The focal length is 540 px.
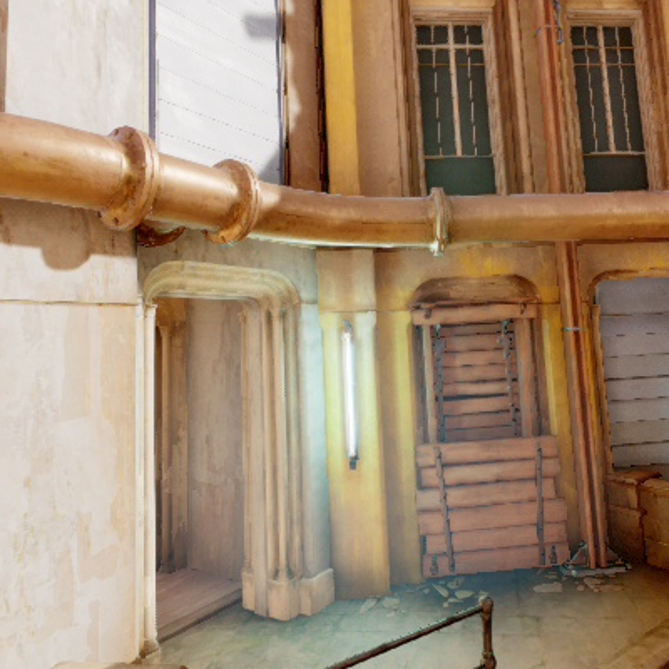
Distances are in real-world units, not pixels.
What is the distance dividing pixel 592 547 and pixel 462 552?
1510 mm

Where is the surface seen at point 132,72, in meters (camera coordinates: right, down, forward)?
(-1.71, -2.28, 4.70)

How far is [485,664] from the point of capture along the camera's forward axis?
139 inches

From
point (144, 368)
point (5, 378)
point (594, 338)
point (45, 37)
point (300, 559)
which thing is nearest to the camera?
point (5, 378)

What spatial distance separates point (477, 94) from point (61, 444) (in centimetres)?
635

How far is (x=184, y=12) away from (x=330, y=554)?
579 cm

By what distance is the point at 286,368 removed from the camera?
608 centimetres

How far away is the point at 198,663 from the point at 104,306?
132 inches

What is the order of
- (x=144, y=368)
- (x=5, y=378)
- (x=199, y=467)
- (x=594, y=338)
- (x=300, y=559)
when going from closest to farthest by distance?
(x=5, y=378) < (x=144, y=368) < (x=300, y=559) < (x=594, y=338) < (x=199, y=467)

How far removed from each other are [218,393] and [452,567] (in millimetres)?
3535

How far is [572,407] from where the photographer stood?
6.24 meters

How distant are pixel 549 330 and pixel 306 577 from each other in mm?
3934

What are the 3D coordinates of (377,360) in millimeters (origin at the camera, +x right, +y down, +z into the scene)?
(533, 279, 6266)

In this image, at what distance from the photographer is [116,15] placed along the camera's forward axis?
4604mm

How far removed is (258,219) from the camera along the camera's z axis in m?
4.71

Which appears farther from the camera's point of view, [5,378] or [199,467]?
[199,467]

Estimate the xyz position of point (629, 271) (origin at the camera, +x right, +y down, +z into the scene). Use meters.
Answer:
(3.84, -0.81, 6.44)

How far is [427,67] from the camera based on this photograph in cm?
705

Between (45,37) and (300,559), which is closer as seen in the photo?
(45,37)

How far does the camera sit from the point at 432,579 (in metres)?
6.43

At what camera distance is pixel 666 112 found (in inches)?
260

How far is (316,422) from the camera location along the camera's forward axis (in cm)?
617

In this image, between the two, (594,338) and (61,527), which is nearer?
(61,527)
